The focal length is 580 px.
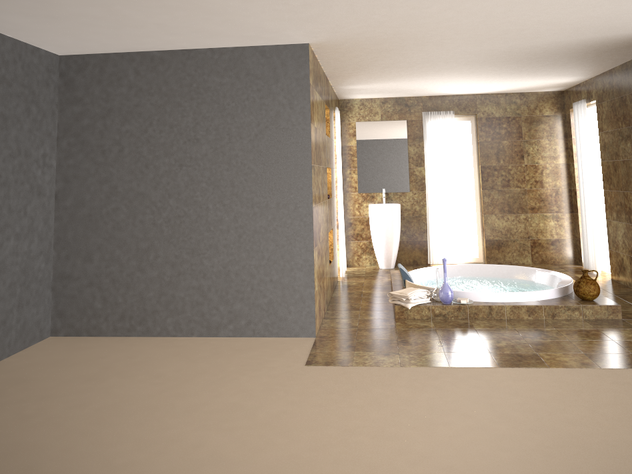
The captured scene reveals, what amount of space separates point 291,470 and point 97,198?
10.5ft

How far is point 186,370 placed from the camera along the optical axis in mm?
4370

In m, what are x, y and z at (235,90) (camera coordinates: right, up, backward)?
(-0.72, 1.28, -4.96)

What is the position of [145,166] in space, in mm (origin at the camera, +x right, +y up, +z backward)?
(-1522, 619, -5122)

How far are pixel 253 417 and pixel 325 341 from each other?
1.53 metres

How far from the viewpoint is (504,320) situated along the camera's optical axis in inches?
216

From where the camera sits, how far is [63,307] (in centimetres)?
532

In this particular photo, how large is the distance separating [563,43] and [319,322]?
3379mm

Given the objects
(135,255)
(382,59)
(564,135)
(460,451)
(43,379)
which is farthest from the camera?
(564,135)

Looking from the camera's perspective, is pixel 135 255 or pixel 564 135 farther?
pixel 564 135

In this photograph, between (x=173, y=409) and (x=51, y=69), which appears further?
(x=51, y=69)

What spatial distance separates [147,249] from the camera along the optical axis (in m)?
5.19

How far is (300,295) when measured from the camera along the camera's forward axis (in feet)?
16.7

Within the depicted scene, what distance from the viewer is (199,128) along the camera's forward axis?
503 centimetres

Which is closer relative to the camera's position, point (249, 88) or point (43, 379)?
point (43, 379)

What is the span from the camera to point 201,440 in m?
3.27

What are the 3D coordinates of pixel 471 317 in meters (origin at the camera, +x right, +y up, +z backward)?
(1.42, -0.70, -5.56)

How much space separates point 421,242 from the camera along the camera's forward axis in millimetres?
8723

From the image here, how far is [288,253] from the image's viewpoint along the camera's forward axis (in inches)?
199

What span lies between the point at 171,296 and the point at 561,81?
5597mm

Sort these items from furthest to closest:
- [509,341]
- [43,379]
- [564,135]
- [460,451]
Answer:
1. [564,135]
2. [509,341]
3. [43,379]
4. [460,451]

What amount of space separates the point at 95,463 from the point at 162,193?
8.28 ft

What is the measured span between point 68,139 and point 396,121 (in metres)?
4.92
